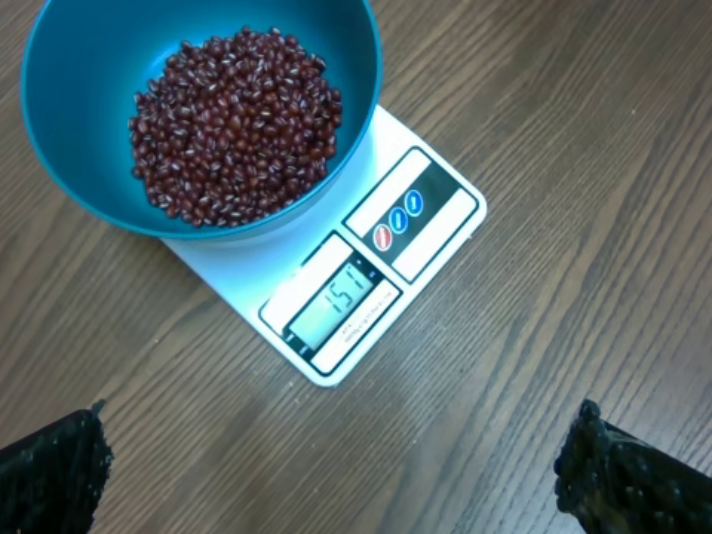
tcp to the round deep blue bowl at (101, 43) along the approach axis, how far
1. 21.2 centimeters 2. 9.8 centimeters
1
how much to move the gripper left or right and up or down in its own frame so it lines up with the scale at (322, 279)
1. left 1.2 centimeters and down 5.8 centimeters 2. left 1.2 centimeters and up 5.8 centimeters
1
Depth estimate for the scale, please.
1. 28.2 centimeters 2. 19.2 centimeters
1
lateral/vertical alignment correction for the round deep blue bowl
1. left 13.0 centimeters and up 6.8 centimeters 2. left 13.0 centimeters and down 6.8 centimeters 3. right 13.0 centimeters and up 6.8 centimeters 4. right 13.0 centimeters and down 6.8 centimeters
1
